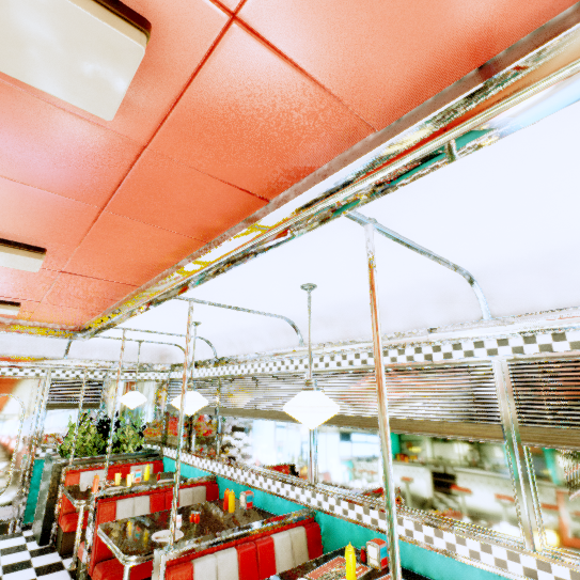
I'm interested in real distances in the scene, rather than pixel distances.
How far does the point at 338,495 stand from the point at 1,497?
5.85 metres

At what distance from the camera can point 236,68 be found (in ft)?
3.48

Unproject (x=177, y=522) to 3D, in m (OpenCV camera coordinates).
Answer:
(-1.17, 2.42, 3.49)

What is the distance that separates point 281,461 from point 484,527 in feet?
7.34

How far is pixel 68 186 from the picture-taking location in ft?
5.45

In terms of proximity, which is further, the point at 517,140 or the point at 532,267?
the point at 532,267

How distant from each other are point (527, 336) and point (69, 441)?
6952mm

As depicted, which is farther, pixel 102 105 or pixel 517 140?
pixel 517 140

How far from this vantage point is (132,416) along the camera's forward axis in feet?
22.4

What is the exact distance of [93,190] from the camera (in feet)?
5.58

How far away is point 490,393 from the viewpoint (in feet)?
8.68

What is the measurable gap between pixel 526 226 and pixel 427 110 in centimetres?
107

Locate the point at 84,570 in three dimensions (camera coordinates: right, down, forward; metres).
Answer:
(-2.30, 3.14, 3.71)

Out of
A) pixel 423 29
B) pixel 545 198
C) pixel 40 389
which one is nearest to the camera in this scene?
pixel 423 29

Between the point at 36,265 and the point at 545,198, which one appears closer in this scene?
the point at 545,198

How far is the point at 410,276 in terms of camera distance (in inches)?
103

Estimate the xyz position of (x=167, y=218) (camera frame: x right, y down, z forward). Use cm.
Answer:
(-72, -42, 196)

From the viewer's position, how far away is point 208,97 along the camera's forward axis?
116cm

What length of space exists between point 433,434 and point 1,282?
4.07 metres

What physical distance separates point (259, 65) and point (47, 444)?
753 cm

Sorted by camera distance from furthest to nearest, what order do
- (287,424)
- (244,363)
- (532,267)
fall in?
(244,363)
(287,424)
(532,267)

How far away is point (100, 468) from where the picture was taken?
5691mm

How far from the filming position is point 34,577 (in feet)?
13.7
